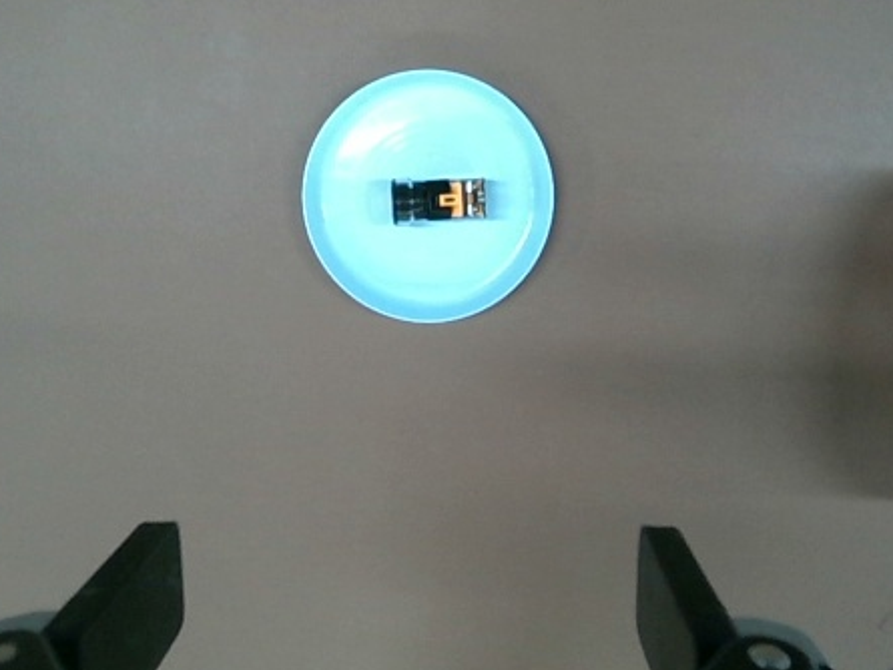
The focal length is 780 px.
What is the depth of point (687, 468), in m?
0.617
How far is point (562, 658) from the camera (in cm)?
64.0
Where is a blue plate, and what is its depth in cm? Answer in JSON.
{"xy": [512, 257], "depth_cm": 59.1}
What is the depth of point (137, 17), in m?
0.587
